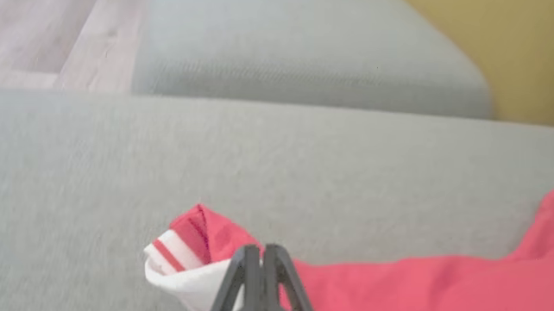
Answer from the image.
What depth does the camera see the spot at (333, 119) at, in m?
About 0.43 m.
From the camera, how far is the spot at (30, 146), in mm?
316 mm from the camera.
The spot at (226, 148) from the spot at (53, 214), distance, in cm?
Best guess: 14 cm.
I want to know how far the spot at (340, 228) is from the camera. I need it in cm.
About 28 cm.
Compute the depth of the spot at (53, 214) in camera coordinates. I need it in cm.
26 cm.
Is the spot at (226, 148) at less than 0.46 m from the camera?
Yes.
